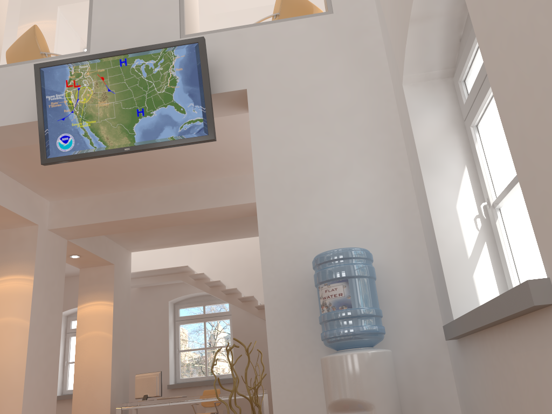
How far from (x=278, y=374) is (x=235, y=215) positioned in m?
3.63

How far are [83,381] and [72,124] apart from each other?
540 centimetres

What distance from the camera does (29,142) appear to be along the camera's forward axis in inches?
167

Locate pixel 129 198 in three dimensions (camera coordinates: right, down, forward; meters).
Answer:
(-1.95, -0.11, 6.36)

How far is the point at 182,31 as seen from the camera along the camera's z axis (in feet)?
13.4

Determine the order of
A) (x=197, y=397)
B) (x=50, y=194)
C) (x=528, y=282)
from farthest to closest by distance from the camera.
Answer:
1. (x=197, y=397)
2. (x=50, y=194)
3. (x=528, y=282)

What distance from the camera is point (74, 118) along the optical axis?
3737 mm

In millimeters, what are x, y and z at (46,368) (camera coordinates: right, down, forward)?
(-2853, 2010, 5932)

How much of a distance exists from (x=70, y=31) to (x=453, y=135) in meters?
3.38

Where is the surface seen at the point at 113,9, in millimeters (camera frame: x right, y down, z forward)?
(-1451, -1764, 4267)

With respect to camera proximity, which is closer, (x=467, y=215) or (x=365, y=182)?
(x=467, y=215)

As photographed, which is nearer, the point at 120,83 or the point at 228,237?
the point at 120,83

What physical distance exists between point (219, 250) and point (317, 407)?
7326 millimetres

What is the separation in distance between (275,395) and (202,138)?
1.89m

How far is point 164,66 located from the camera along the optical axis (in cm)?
370

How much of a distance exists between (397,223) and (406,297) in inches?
19.7

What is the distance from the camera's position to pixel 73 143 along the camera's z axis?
3720mm

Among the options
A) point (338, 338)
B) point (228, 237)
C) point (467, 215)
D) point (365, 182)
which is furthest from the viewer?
point (228, 237)

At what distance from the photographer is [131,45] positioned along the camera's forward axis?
13.5 feet

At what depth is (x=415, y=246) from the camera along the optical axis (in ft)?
10.5

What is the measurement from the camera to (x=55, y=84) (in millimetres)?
3778

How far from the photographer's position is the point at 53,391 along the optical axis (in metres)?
6.02

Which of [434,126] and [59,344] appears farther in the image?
[59,344]
